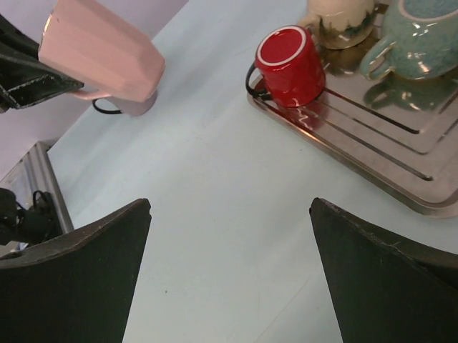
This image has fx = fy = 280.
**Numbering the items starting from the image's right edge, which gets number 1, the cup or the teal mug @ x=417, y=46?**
the teal mug

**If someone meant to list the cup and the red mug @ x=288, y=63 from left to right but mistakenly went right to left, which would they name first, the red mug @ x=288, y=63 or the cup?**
the red mug

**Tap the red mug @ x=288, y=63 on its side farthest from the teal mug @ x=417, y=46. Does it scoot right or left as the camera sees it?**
right

